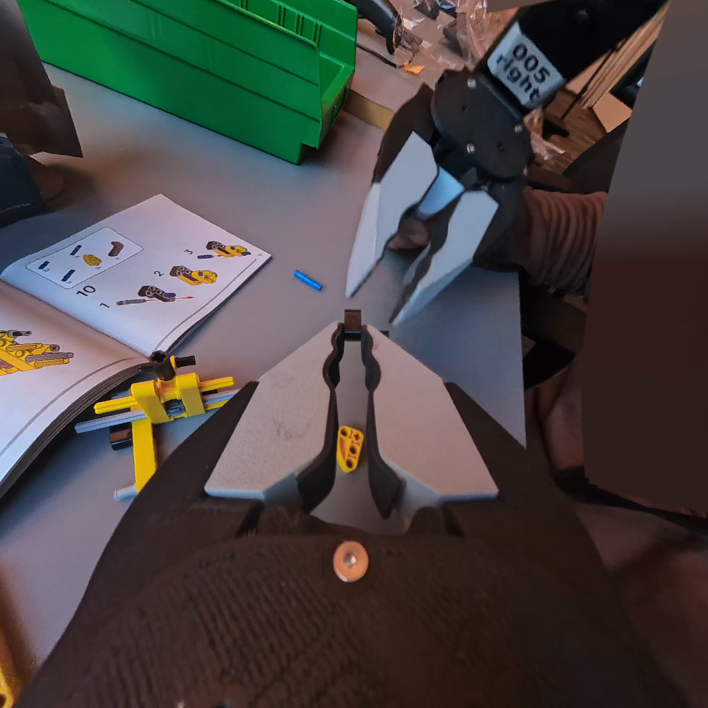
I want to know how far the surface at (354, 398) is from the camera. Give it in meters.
The depth is 0.198 meters.
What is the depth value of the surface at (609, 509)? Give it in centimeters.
It's 17.7 centimeters away.
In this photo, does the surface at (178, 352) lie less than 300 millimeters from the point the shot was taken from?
Yes.
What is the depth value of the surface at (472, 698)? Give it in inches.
Somewhere near 1.5 inches.
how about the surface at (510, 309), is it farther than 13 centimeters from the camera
Yes.
